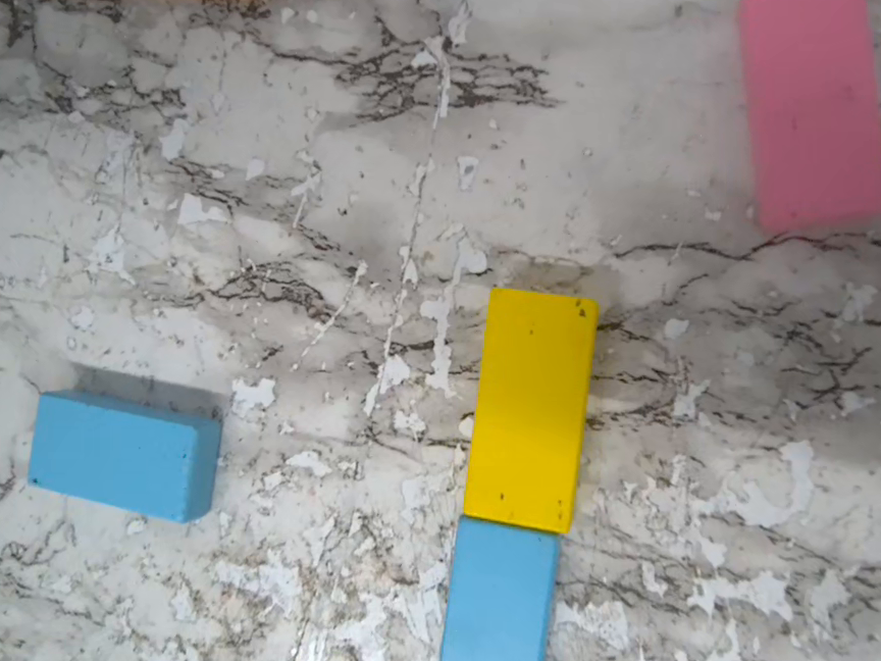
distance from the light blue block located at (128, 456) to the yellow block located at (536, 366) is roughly 0.130 m
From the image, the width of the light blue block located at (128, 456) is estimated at 0.031 m.
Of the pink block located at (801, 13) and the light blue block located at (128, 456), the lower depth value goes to the pink block.
